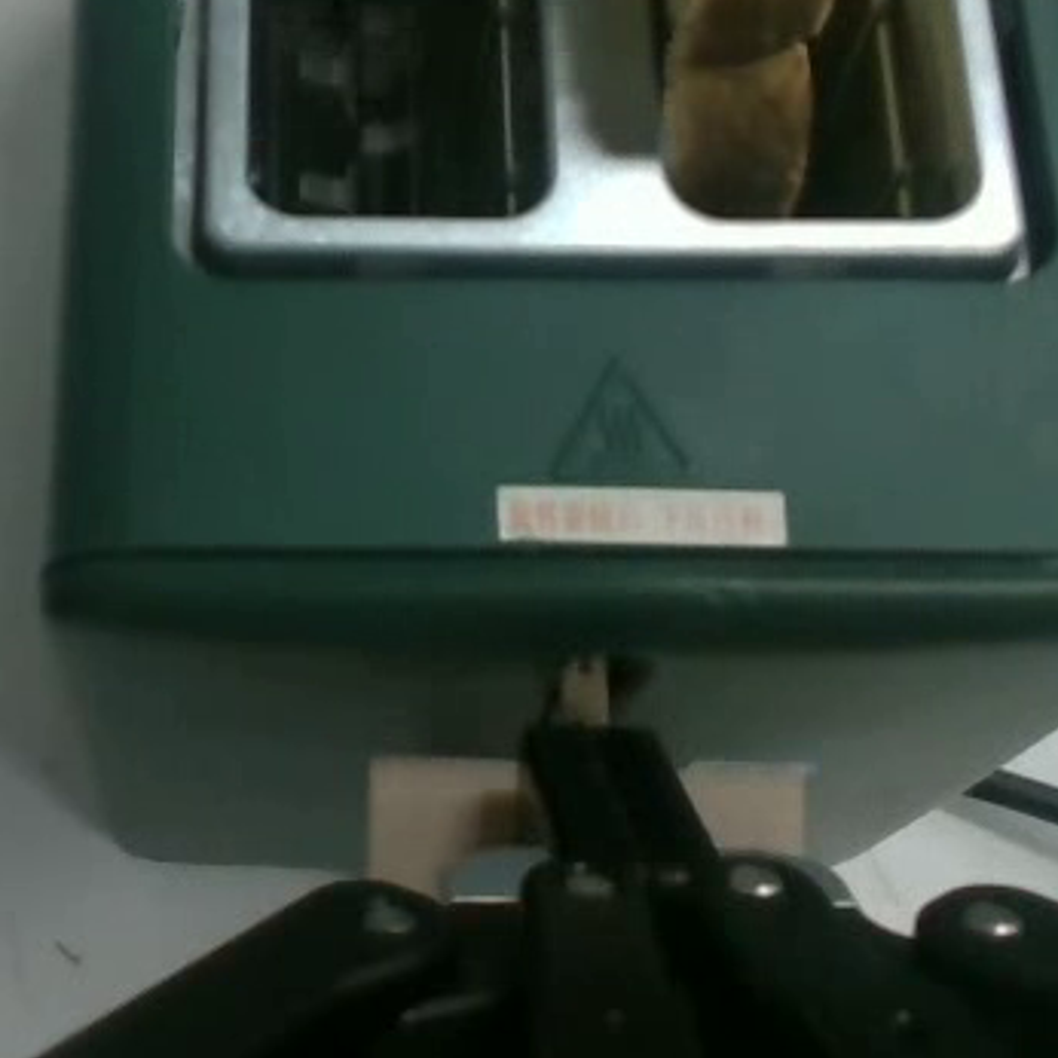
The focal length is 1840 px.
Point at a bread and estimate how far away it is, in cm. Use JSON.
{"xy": [735, 120], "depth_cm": 20.6}
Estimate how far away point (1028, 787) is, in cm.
34.5
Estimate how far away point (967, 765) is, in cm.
25.5
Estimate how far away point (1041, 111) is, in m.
0.216
